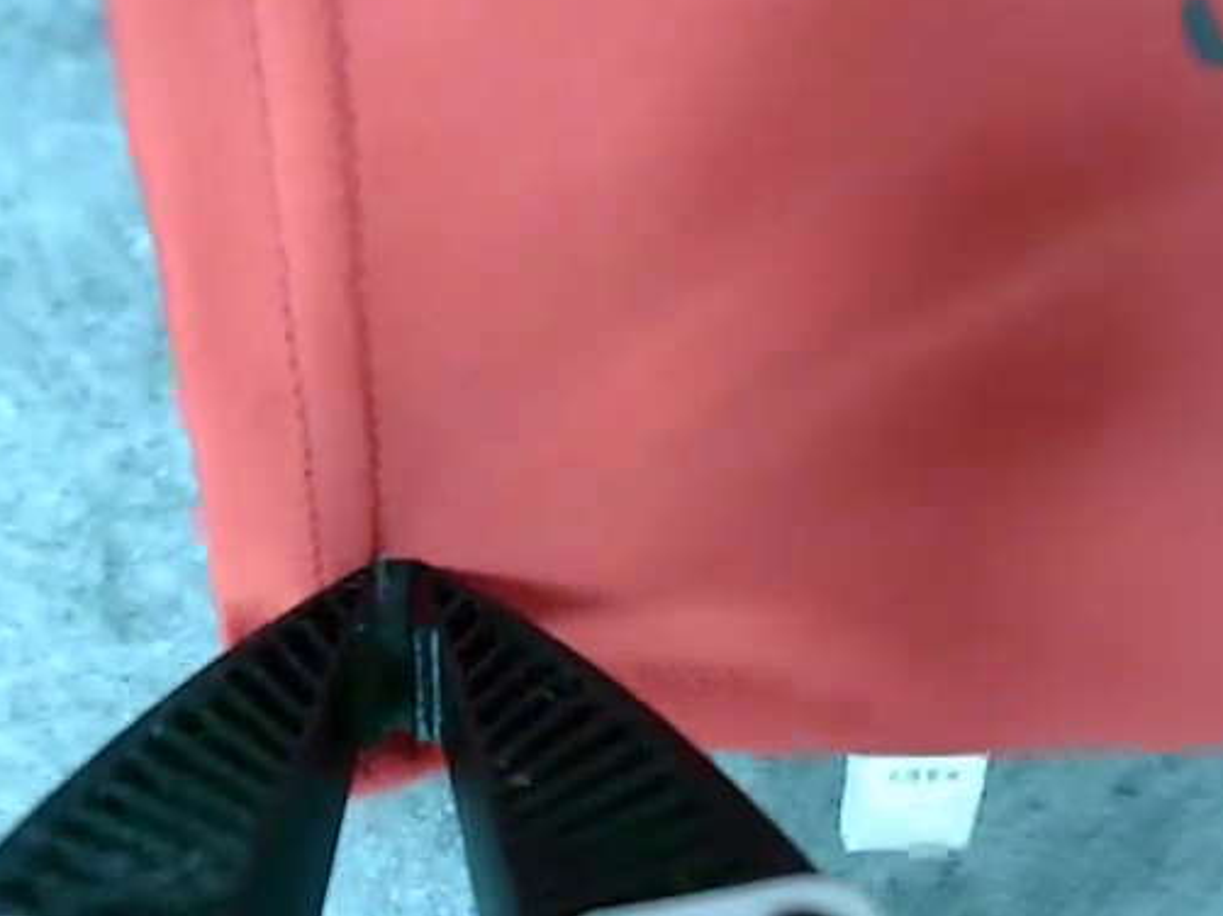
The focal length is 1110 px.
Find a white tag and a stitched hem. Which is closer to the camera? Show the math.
White tag: pixel (909, 800), depth ≈ 14.6 cm
Stitched hem: pixel (310, 332), depth ≈ 10.8 cm
Depths: 10.8 < 14.6
Answer: stitched hem
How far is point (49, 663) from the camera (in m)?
0.132
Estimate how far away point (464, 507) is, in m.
0.120
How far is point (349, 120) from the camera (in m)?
0.097
